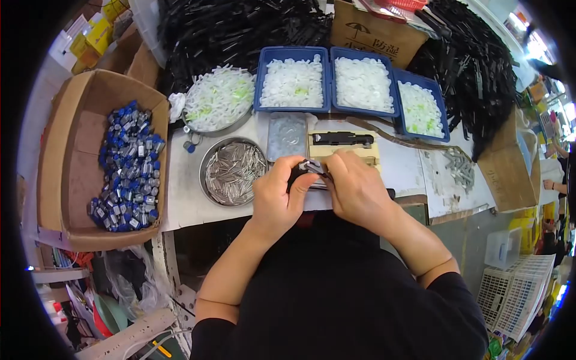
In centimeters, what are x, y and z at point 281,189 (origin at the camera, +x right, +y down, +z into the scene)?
(-2.2, 0.7, 20.5)

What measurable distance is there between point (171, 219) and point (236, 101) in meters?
0.291

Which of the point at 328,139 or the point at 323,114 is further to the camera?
the point at 323,114

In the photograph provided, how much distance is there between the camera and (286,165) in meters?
0.206

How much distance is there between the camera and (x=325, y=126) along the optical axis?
363mm

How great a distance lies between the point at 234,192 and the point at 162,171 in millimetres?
180

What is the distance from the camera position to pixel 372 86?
0.336 meters

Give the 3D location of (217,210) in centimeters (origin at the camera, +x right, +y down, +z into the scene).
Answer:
(-16.4, 5.4, 33.2)

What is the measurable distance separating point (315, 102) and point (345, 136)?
88 millimetres

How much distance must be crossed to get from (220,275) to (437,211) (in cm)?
45.5

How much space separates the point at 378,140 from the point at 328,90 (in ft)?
0.491

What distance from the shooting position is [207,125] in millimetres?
348

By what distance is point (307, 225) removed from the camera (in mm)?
964

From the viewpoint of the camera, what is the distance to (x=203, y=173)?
0.338 metres

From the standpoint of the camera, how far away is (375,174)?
9.43 inches

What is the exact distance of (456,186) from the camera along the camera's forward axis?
0.349 m

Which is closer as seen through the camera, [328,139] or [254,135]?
[328,139]

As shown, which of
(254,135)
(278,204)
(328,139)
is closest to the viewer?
(278,204)

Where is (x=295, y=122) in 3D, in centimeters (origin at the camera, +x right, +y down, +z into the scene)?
(-1.1, -12.6, 36.6)

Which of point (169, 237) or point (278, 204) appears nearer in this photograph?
point (278, 204)

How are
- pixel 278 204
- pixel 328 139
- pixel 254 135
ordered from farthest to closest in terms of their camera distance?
pixel 254 135 → pixel 328 139 → pixel 278 204

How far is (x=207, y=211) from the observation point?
1.075 ft

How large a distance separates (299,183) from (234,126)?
0.228 metres
